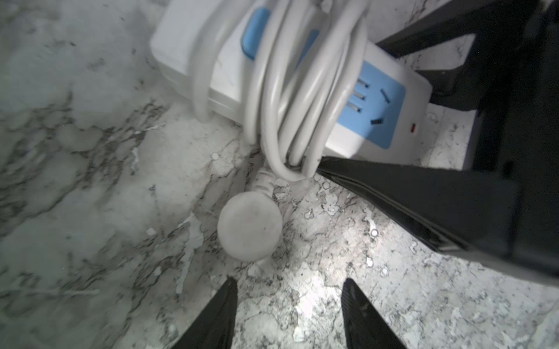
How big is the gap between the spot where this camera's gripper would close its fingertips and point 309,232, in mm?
42

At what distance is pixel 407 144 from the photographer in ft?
0.33

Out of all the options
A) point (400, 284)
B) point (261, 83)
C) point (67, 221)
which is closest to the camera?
point (261, 83)

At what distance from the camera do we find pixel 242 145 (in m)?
0.13

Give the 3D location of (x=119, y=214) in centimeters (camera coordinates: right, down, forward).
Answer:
(-10.0, 2.1, 11.7)

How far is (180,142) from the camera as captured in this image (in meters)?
0.12

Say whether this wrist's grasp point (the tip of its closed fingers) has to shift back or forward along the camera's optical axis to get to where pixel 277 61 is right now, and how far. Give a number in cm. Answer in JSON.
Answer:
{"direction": "back", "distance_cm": 2.5}

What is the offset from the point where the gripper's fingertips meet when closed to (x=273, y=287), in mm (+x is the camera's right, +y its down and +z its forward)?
(-8, 16, 32)

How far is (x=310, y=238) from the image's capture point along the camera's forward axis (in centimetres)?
13.1

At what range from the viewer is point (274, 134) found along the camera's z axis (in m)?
0.08

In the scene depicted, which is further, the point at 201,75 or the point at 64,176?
the point at 64,176

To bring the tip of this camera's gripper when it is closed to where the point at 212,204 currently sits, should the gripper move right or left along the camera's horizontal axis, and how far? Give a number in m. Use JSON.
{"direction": "left", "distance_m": 0.046}

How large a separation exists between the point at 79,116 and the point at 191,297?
0.12 metres

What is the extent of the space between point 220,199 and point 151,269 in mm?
57

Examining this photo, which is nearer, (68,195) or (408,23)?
(68,195)

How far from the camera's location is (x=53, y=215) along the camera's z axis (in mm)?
113

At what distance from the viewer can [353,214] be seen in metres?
0.14

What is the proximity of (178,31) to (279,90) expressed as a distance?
0.05 metres

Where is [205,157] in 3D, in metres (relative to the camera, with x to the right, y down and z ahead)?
(-0.051, -0.012, 0.124)

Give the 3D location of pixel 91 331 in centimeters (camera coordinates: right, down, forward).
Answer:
(-11.4, 8.4, 11.4)

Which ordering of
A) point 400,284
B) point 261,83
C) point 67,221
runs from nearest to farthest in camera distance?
point 261,83 < point 67,221 < point 400,284

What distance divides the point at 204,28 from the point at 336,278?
14.7 centimetres

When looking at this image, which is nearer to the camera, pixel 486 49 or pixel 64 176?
pixel 486 49

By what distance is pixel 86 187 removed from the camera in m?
0.12

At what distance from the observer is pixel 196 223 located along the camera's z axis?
12.3 cm

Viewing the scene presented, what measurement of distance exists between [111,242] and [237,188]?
3.13 inches

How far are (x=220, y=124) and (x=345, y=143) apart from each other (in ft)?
0.26
